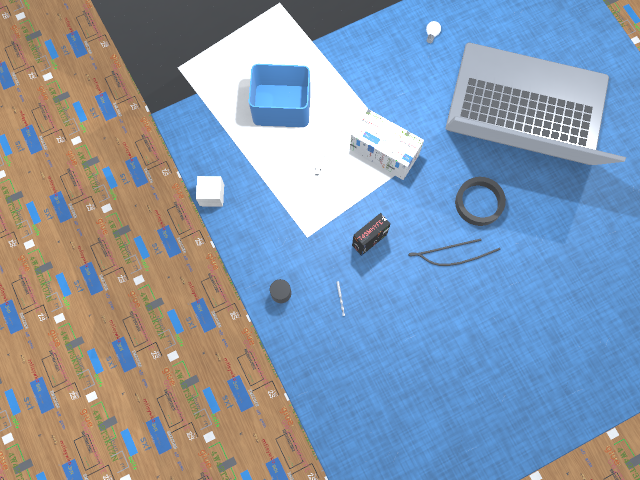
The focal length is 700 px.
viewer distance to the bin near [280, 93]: 147 cm.
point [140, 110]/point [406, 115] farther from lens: Point [140, 110].
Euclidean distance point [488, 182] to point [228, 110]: 56 cm.
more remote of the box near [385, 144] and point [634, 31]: Point [634, 31].
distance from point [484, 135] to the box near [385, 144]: 20 cm.
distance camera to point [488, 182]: 140 cm.
